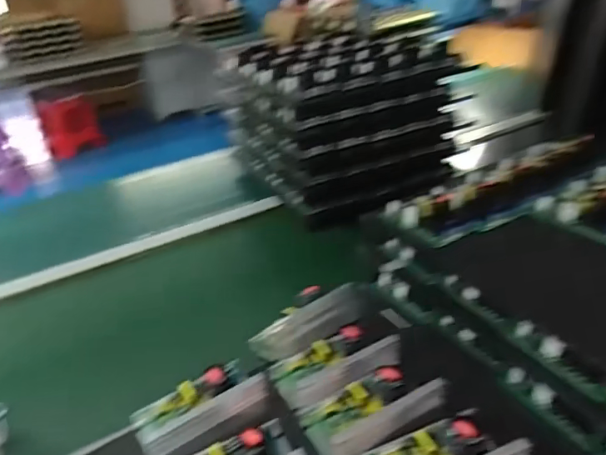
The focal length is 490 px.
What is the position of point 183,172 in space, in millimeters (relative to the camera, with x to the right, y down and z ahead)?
(-317, -147, 1307)

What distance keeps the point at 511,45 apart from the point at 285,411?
1525mm

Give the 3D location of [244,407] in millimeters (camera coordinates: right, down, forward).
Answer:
(-63, 192, 526)

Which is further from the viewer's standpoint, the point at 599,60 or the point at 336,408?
the point at 599,60

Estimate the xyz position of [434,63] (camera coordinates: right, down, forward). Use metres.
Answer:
(0.249, -0.309, 0.941)

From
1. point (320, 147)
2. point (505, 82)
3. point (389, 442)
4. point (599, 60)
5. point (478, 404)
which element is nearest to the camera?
point (389, 442)

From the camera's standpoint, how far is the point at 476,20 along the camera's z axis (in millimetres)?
2120

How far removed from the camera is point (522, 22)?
78.65 inches

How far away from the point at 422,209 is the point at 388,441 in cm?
28.1

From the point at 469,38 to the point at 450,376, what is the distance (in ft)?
4.75

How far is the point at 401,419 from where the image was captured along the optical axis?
1.652 ft

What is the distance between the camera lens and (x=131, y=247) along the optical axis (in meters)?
0.96

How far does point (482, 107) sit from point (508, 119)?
0.594 ft

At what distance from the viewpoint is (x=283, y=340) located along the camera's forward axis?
63.2 cm

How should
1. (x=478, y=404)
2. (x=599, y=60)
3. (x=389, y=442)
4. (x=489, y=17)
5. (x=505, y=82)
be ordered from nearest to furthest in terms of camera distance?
(x=389, y=442) → (x=478, y=404) → (x=599, y=60) → (x=505, y=82) → (x=489, y=17)

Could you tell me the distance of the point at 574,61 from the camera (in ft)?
3.89

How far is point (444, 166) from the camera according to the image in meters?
1.02

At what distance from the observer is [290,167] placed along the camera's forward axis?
3.138 ft

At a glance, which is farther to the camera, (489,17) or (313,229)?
(489,17)

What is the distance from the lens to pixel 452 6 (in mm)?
2092

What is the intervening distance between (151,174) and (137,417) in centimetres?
86.7

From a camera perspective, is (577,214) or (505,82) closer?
(577,214)

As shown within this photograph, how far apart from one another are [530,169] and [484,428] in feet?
1.14
